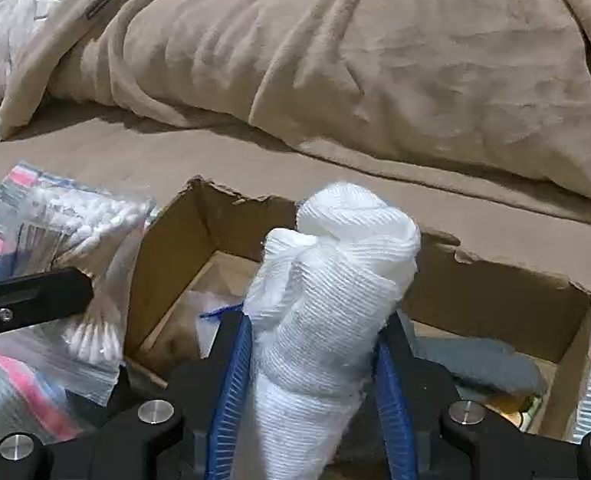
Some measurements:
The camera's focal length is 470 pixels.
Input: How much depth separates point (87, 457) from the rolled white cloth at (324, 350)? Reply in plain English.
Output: The rolled white cloth at (324, 350) is farther from the camera than point (87, 457) by 0.039 metres.
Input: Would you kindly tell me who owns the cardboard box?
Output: I'm sorry, but I can't tell from the photo who owns the box.
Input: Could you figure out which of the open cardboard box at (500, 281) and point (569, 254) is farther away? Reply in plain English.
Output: Comparing the open cardboard box at (500, 281) with point (569, 254), the object at greater depth is point (569, 254).
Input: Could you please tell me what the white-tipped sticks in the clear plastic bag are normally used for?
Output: Cleaning or applying products
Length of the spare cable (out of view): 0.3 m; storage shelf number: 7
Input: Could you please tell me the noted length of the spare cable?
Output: 0.3 m
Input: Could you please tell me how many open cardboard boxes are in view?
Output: One
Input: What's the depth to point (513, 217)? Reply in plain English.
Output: Point (513, 217) appears at a camera distance of 0.357 metres.
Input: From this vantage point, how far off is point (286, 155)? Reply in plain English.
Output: Point (286, 155) sits 0.467 metres from the camera.
